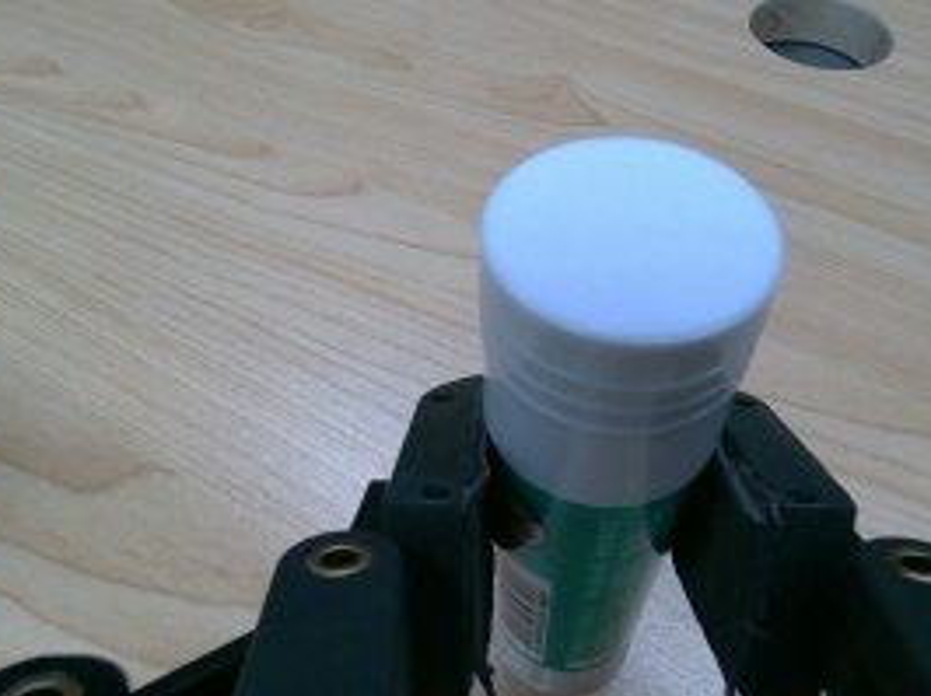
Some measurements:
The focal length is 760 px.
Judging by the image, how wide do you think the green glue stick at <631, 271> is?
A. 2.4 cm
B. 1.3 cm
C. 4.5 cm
A.
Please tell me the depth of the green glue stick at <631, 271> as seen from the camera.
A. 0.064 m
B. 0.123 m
A.
